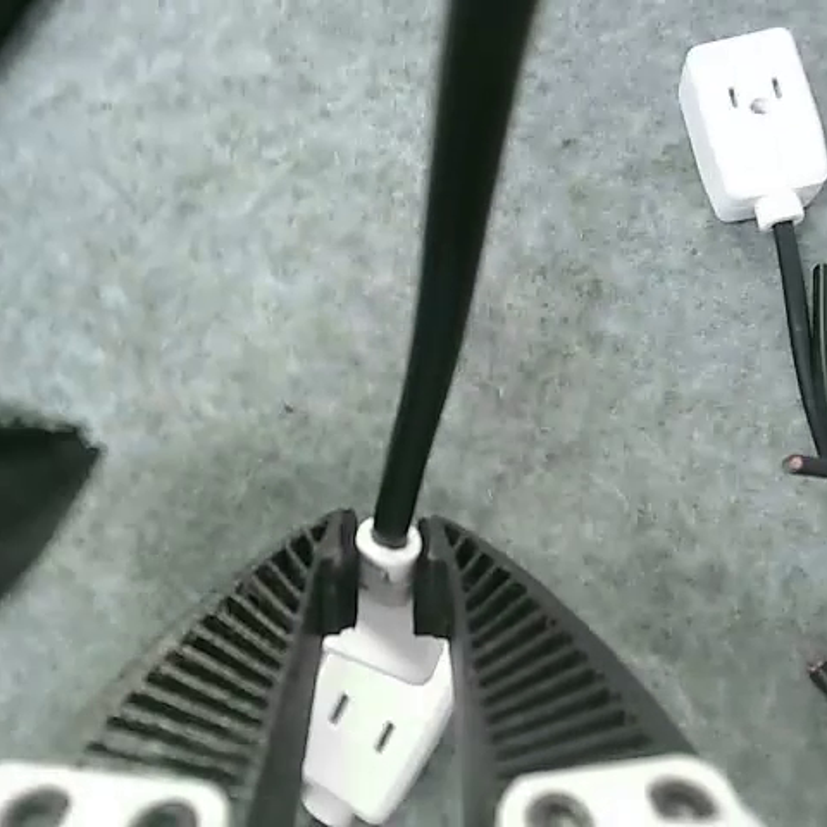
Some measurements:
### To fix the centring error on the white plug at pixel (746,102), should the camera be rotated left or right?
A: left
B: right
B

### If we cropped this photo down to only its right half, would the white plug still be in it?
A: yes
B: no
A

